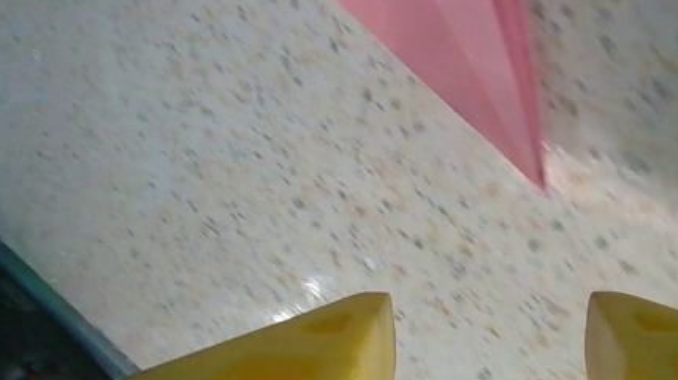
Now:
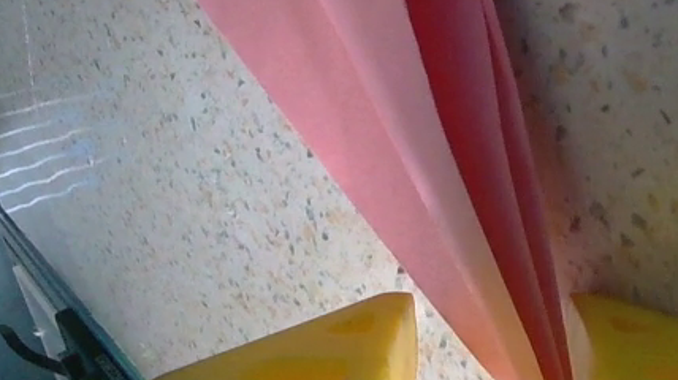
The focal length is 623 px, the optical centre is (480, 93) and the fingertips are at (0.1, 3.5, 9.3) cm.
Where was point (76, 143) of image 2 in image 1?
[20, 39]
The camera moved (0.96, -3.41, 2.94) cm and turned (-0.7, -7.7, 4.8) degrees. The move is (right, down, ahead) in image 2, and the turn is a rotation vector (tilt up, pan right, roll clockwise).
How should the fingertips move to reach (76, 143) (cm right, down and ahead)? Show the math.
Match in image 1: (20, 39)
Lens distortion: small
Without the rotation = (20, 39) rotated by (0.7, 7.7, -4.8) degrees = (135, 68)
Shift in y = 68 - 143 = -75 px
Pixels from centre = 68 - 93 = -25 px
Depth = (focal length · move down - pixels from centre · move ahead) / shift = (623 · (-3.41) - (-25) · 2.94) / (-75) = (-2124.43 - (-73.5)) / (-75) = -2050.93 / (-75) = 27.3 cm
Right of the camera ≈ -17.9 cm
Down from the camera ≈ 2.2 cm
Offset = (right, down, depth) - fingertips = (-17.9, 2.2, 27.3) - (0.1, 3.5, 9.3) = (-18.0, -1.3, 18.0) cm
Is that point where the fingertips would close? no
